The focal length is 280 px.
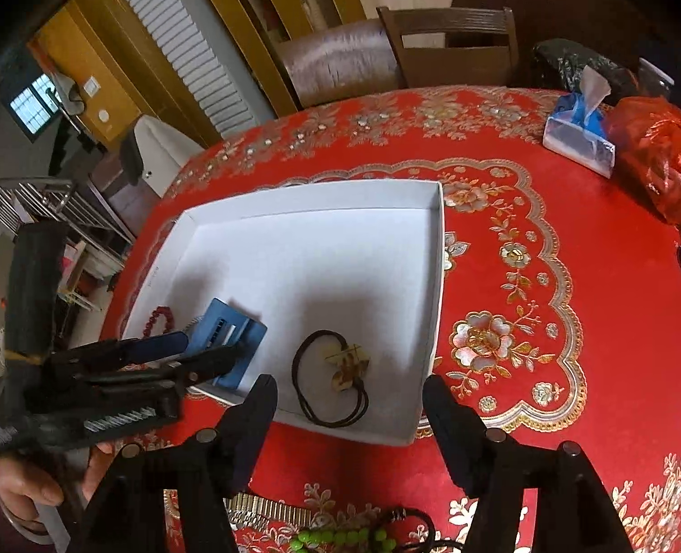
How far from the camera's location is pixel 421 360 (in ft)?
0.600

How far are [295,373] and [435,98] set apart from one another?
1.538 feet

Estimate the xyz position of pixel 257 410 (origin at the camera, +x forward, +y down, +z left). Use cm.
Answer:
(8.8, 4.7, 3.0)

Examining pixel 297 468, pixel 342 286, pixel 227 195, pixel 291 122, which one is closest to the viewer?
pixel 297 468

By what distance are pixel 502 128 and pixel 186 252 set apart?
1.551 ft

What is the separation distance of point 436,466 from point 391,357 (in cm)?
8.5

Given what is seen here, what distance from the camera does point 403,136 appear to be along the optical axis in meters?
0.338

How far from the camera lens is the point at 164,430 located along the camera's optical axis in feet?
0.704

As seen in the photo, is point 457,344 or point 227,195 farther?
point 227,195

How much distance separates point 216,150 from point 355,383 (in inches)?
22.88

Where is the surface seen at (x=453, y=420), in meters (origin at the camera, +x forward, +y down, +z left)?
(0.079, 0.048, -0.039)

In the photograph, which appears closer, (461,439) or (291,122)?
(461,439)

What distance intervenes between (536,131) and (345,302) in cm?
36.3

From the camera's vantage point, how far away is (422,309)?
20.2 centimetres

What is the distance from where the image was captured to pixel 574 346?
5.84 inches

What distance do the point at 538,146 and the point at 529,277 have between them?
21.7 centimetres

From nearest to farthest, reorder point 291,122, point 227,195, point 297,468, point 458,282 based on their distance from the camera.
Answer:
point 297,468, point 458,282, point 227,195, point 291,122

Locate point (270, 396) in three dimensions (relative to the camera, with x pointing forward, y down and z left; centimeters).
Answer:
(10.1, 4.7, 2.8)

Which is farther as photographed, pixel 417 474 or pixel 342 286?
pixel 342 286

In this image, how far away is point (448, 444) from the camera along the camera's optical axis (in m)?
0.075

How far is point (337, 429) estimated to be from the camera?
0.151 metres

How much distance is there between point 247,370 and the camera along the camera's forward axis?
0.219 m

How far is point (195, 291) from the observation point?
0.296 metres
